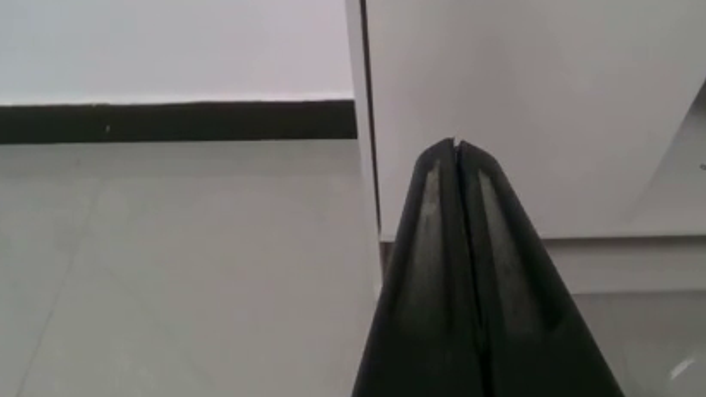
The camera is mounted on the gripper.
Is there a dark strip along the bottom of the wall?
Yes, there is

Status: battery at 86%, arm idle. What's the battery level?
The battery is at 86%.

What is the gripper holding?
Nothing

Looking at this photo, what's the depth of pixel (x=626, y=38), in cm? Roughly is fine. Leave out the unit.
31

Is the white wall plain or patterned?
Plain

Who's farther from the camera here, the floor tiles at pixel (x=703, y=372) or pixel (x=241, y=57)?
pixel (x=241, y=57)

